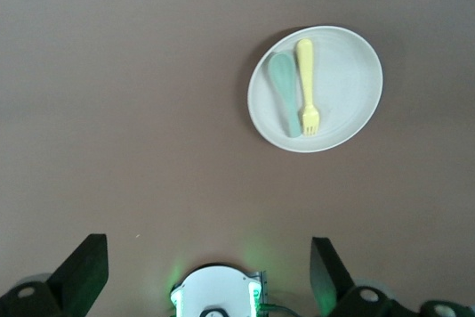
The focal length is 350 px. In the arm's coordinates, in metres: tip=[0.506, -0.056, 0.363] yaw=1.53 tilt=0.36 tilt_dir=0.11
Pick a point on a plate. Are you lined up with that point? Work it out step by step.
Plate: pixel (349, 83)
Where the gripper would land: (208, 60)
Offset right in the image ≈ 0.212 m
Offset up in the image ≈ -0.042 m
Image right, in the arm's axes = (cos(yaw), sin(yaw)) = (cos(1.53), sin(1.53)) = (0.041, 0.999)
Image up, in the arm's axes = (-sin(yaw), cos(yaw)) = (-0.999, 0.041)
Move = offset right × image right + offset up × image up = 0.212 × (0.041, 0.999) + (-0.042) × (-0.999, 0.041) = (0.051, 0.210) m
New position = tip + move = (0.506, -0.056) + (0.051, 0.210) = (0.557, 0.154) m
Distance to move = √(0.051² + 0.210²) = 0.216 m
Lined up (within 0.02 m)? 0.216 ≥ 0.02, so no
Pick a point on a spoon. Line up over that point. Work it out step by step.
Spoon: pixel (284, 92)
Where the gripper would land: (208, 60)
Offset right in the image ≈ 0.109 m
Offset up in the image ≈ -0.048 m
Image right, in the arm's axes = (cos(yaw), sin(yaw)) = (cos(1.53), sin(1.53)) = (0.041, 0.999)
Image up, in the arm's axes = (-sin(yaw), cos(yaw)) = (-0.999, 0.041)
Move = offset right × image right + offset up × image up = 0.109 × (0.041, 0.999) + (-0.048) × (-0.999, 0.041) = (0.052, 0.107) m
New position = tip + move = (0.506, -0.056) + (0.052, 0.107) = (0.558, 0.051) m
Distance to move = √(0.052² + 0.107²) = 0.119 m
Lined up before moving (within 0.02 m)? 0.119 ≥ 0.02, so no
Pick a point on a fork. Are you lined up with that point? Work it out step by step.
Fork: pixel (306, 83)
Where the gripper would land: (208, 60)
Offset right in the image ≈ 0.144 m
Offset up in the image ≈ -0.038 m
Image right, in the arm's axes = (cos(yaw), sin(yaw)) = (cos(1.53), sin(1.53)) = (0.041, 0.999)
Image up, in the arm's axes = (-sin(yaw), cos(yaw)) = (-0.999, 0.041)
Move = offset right × image right + offset up × image up = 0.144 × (0.041, 0.999) + (-0.038) × (-0.999, 0.041) = (0.044, 0.142) m
New position = tip + move = (0.506, -0.056) + (0.044, 0.142) = (0.550, 0.086) m
Distance to move = √(0.044² + 0.142²) = 0.149 m
Lined up (within 0.02 m)? 0.149 ≥ 0.02, so no
